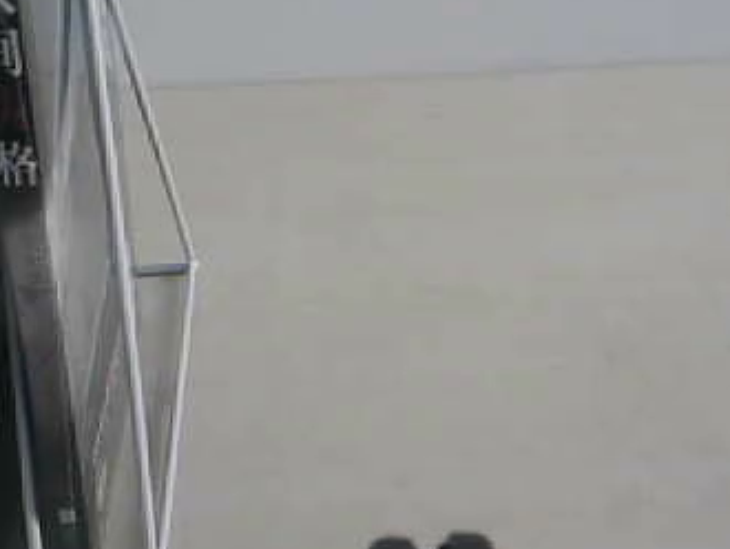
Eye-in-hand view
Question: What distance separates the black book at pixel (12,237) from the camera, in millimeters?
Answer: Depth: 280 mm.

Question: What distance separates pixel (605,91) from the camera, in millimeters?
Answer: Depth: 654 mm.

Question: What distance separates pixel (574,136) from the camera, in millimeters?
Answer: Depth: 604 mm.

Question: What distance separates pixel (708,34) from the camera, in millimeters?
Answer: Depth: 669 mm.

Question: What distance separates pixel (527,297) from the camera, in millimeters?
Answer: Depth: 475 mm.

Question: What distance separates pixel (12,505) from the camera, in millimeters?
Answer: Depth: 342 mm.

